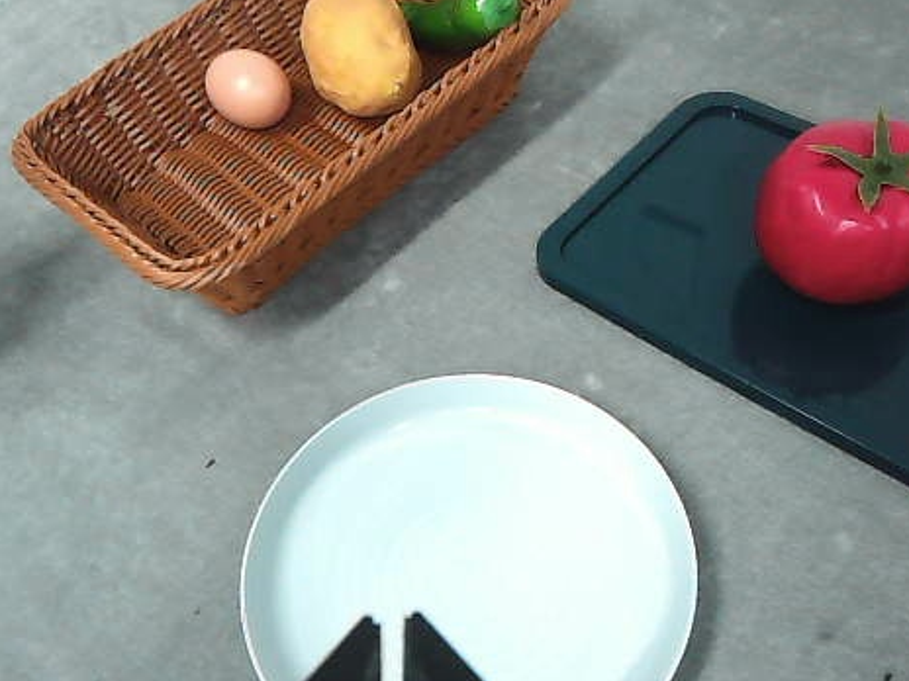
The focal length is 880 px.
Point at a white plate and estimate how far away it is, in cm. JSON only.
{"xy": [486, 503], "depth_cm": 38.9}
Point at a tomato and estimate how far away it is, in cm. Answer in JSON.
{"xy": [862, 200], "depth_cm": 36.0}
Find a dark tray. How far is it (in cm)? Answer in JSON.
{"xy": [892, 380], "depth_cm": 38.3}
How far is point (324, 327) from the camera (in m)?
0.47
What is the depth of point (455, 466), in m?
0.40
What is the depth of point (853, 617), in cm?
33.8
